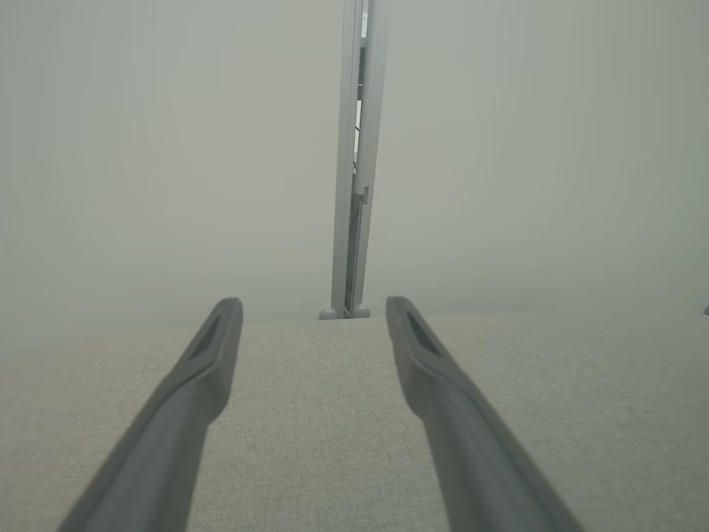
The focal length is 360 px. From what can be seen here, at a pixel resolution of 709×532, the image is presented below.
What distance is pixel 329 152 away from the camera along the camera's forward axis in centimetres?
69.0

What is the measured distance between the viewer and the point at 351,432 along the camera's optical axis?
300 mm

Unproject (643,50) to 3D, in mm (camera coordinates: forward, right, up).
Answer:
(740, 564, 420)

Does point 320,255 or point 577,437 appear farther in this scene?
point 320,255

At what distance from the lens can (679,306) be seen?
100.4 cm

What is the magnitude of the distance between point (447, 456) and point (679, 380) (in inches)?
19.50

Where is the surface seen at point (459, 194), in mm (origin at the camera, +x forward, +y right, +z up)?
(778, 216, 148)

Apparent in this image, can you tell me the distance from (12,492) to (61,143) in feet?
1.937

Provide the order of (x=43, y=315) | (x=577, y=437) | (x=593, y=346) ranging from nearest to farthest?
(x=577, y=437) < (x=593, y=346) < (x=43, y=315)

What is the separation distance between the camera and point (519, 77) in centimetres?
71.5

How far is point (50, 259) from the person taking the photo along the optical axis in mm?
649

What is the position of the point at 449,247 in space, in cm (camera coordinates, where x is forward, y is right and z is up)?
(81.9, 20.8, 3.9)

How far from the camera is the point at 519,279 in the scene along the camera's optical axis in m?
0.883

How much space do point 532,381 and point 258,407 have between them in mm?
282

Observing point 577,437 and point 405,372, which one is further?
point 577,437

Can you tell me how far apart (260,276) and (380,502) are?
0.568m

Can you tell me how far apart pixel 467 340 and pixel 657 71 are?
0.731 m

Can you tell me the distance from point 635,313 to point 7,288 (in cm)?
115.8

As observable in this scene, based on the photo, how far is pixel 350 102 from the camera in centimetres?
66.9

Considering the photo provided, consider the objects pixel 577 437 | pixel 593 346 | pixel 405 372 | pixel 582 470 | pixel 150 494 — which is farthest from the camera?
pixel 593 346

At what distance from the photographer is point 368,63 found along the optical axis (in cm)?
65.9

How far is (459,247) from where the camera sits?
822 mm
